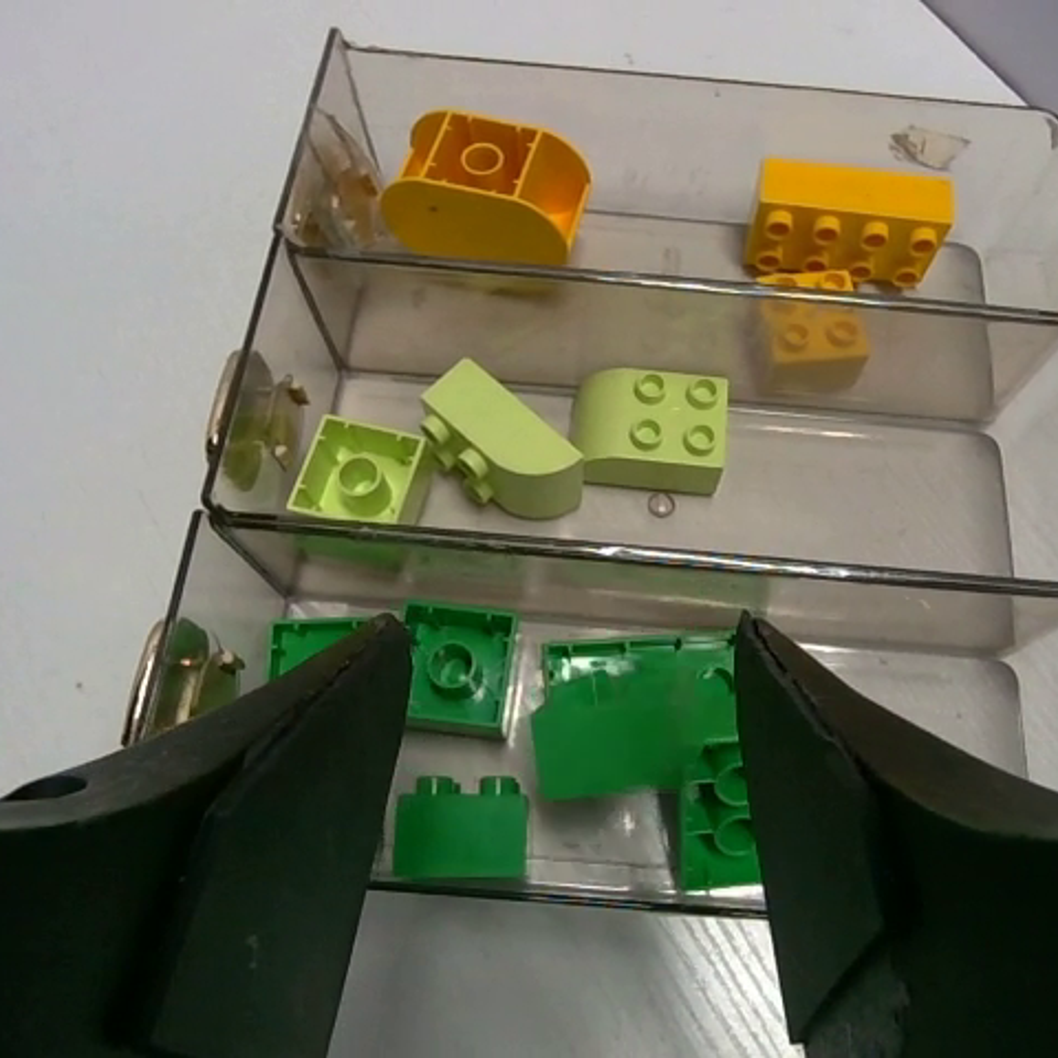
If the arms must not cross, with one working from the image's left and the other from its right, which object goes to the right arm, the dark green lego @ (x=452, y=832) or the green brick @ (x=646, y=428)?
the green brick
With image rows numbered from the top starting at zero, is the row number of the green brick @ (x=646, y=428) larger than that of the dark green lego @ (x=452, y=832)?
no
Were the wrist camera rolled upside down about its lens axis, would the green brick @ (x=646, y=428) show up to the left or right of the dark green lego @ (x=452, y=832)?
left
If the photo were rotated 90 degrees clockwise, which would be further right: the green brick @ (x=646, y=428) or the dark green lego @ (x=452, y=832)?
the green brick
